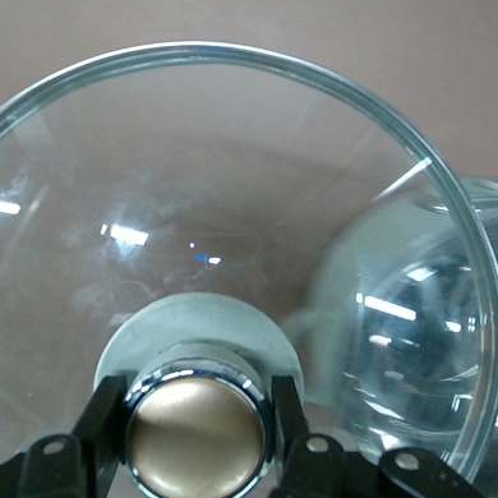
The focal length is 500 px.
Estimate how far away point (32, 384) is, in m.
0.211
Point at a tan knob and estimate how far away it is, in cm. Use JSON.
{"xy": [194, 429], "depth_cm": 13.2}
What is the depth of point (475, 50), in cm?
41.2
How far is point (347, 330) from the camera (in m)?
0.250
